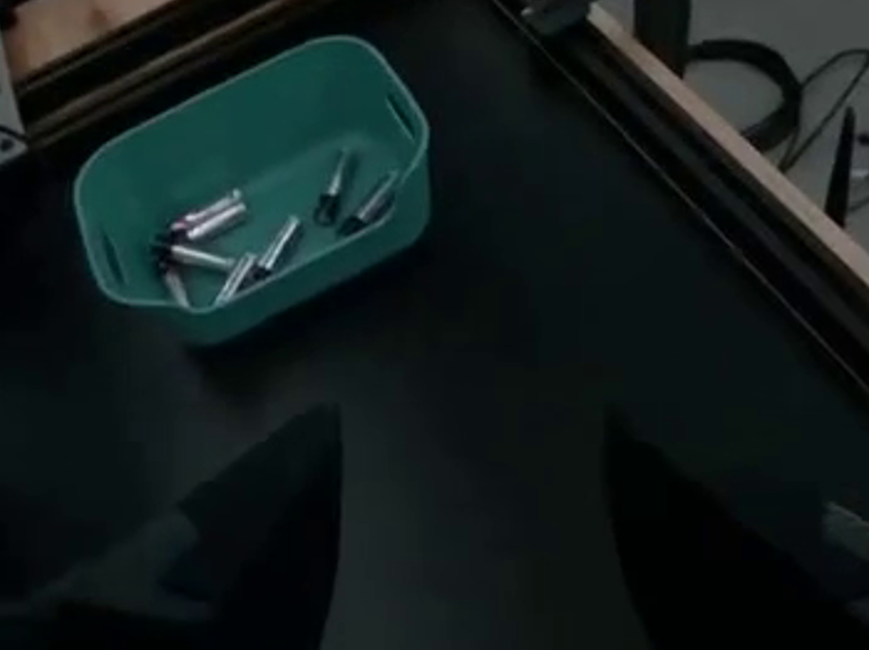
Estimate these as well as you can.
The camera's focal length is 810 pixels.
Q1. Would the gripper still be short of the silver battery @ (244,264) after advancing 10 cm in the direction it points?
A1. Yep.

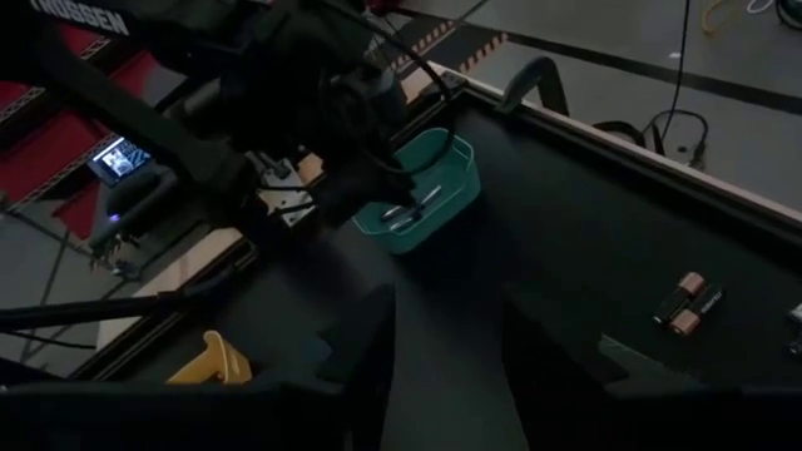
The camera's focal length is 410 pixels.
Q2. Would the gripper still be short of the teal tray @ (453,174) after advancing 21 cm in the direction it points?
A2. Yep.

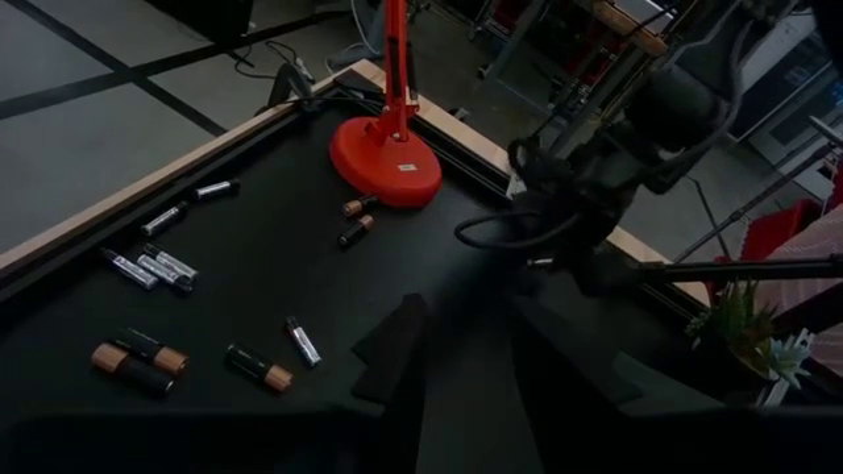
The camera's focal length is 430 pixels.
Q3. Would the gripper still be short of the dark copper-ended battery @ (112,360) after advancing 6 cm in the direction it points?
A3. Yep.

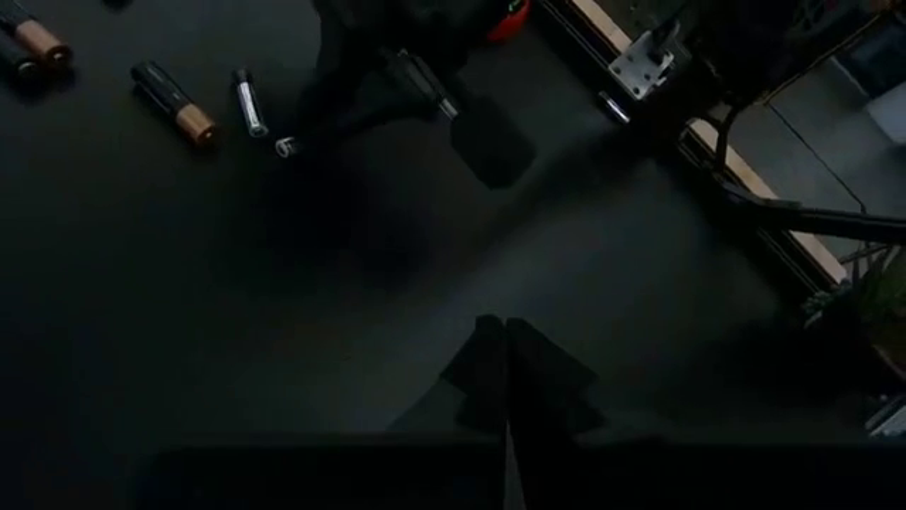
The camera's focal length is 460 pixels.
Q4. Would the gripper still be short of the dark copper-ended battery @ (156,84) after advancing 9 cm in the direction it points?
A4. Yep.

